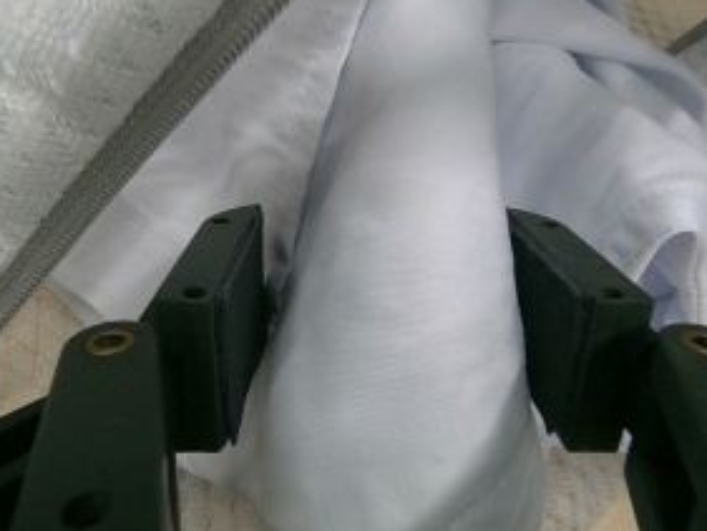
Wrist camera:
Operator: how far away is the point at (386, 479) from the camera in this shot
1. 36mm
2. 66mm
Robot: 2
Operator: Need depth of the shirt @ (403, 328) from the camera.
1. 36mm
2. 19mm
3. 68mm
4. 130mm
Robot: 3
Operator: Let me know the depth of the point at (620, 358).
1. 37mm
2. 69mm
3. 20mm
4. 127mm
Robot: 2
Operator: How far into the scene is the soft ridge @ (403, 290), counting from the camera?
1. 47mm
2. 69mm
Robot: 2
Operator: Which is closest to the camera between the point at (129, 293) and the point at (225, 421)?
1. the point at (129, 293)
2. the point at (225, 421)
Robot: 2
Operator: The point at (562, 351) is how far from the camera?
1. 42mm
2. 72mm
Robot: 2
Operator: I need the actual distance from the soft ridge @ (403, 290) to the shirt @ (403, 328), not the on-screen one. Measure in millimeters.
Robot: 5mm.
